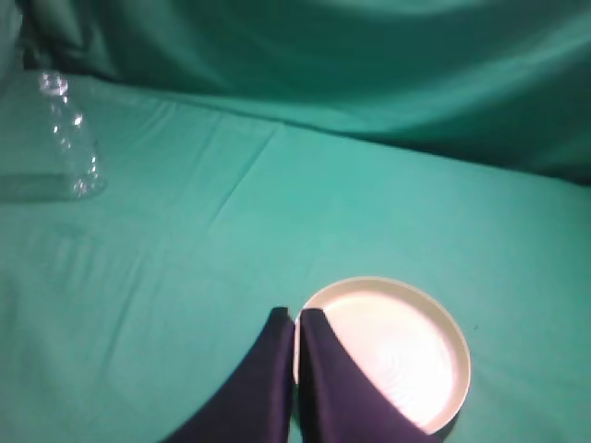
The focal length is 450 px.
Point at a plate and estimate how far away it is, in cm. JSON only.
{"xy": [397, 351], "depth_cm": 50.5}
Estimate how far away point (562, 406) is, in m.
0.460
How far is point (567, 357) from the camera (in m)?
0.501
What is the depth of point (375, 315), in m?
0.540
